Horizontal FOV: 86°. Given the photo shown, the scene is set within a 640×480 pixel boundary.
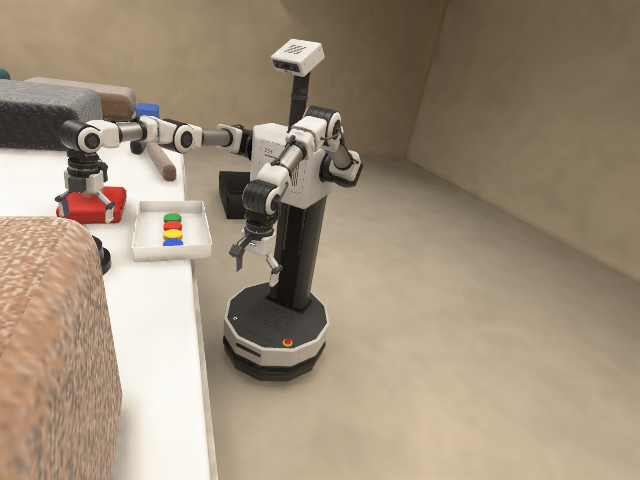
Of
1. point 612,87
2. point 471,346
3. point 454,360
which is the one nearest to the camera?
point 454,360

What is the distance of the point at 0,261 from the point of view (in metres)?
0.330

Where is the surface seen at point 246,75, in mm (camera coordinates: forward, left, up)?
(5162, 1105, 2474)

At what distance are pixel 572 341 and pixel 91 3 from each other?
19.951 ft

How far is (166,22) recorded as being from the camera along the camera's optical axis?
452.3 centimetres

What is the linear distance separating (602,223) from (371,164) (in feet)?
10.975

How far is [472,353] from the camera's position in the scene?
2.169 metres

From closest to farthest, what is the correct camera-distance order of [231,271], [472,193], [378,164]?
1. [231,271]
2. [472,193]
3. [378,164]

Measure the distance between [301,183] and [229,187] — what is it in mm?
2681

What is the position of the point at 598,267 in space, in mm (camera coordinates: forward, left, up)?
(3644, -2956, -292)

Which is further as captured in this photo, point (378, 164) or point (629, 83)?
point (378, 164)

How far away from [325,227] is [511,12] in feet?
13.367

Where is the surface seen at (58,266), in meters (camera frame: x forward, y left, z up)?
(0.356, 0.271, -0.027)

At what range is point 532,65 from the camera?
4.407 metres

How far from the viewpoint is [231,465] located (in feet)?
4.509

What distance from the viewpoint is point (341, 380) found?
1.826 metres

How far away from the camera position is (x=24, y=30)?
4.092 meters

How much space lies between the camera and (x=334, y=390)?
1.764 meters

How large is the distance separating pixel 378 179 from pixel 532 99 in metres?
2.208

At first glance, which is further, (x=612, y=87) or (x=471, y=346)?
(x=612, y=87)

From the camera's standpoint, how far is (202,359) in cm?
80.3

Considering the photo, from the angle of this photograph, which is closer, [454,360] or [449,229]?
[454,360]

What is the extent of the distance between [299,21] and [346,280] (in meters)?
4.296
